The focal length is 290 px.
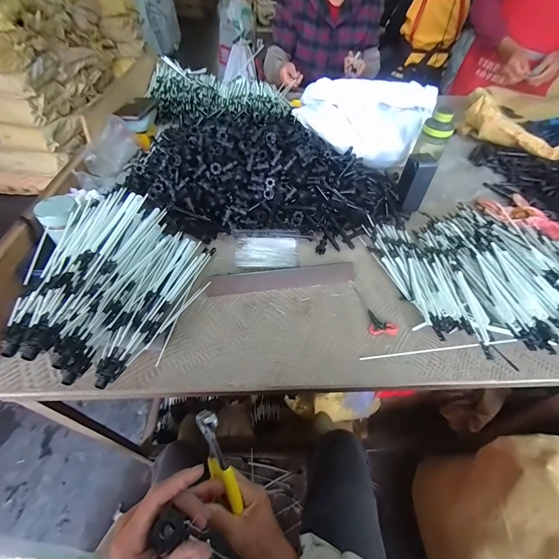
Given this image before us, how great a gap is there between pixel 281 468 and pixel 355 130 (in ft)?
3.658

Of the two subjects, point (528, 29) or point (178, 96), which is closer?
point (178, 96)

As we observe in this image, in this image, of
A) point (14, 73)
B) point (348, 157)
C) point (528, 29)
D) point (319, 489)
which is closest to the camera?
point (319, 489)

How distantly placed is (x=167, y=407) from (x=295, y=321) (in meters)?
0.814

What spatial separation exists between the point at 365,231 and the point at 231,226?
0.976 ft

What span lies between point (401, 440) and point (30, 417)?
1.445 m

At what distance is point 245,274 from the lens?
56.8cm

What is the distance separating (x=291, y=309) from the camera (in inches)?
20.73

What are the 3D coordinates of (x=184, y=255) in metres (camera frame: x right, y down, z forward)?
(-0.177, -0.045, 0.544)

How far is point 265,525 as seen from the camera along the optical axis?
0.323m

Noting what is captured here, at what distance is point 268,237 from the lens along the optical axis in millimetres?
641

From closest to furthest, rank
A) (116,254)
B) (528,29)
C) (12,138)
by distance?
(116,254), (528,29), (12,138)

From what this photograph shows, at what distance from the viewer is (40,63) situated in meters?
1.929

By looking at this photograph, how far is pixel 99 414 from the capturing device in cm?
116.4

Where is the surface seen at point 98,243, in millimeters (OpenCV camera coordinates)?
(-261, -52, 421)

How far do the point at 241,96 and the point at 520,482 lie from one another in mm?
1381

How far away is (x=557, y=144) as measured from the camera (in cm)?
93.3

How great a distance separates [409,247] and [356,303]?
181 mm

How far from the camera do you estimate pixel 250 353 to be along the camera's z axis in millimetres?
465

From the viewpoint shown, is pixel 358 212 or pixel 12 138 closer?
pixel 358 212

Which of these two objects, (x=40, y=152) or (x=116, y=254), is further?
(x=40, y=152)

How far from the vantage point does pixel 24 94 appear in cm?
176.9

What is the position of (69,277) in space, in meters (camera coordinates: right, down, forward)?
(-0.264, -0.003, 0.365)
